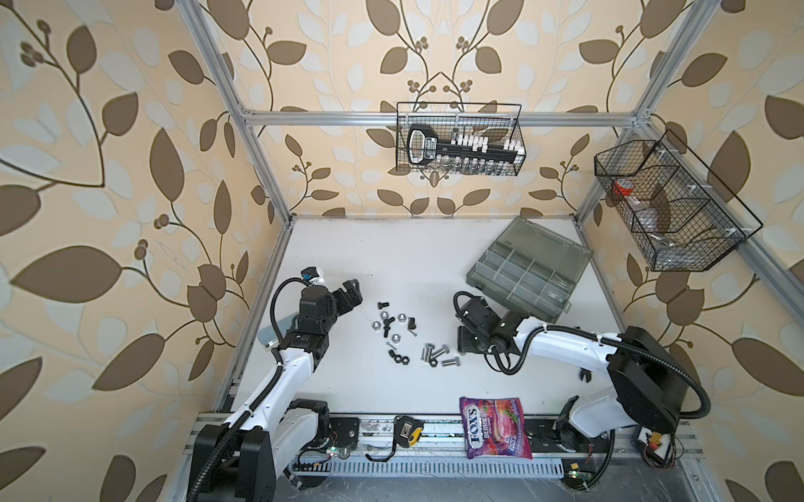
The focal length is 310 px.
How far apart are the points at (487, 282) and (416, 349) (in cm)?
33.0
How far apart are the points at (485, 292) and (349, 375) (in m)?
0.659
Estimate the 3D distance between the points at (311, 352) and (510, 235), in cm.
83.9
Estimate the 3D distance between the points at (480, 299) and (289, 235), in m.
0.775
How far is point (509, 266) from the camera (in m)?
1.034
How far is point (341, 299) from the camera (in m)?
0.762
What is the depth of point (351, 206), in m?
1.225
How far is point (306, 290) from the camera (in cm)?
66.9
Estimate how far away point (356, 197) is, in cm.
118.7
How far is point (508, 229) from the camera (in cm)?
117.1
